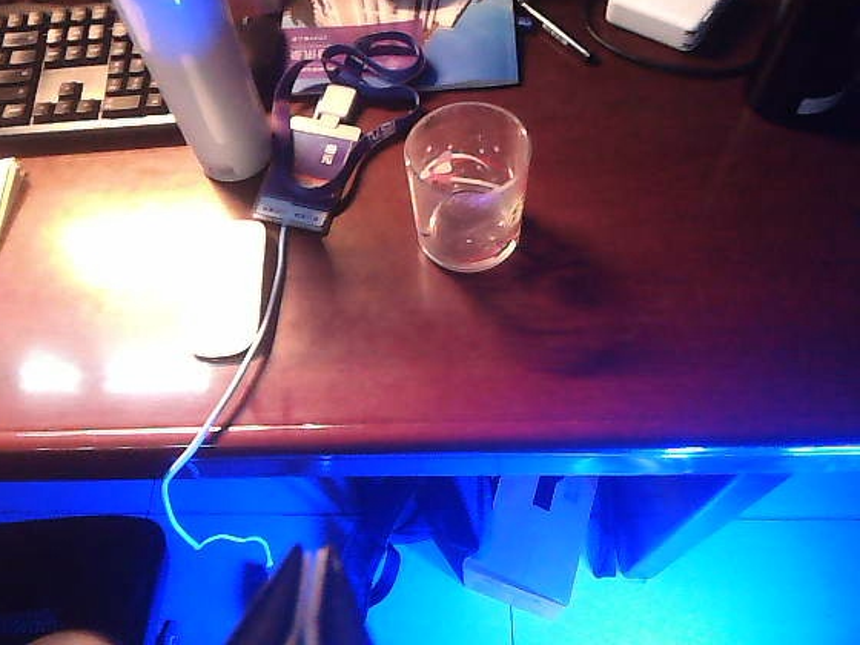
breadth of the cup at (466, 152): 73 mm
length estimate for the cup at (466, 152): 115 mm
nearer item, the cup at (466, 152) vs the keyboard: The cup
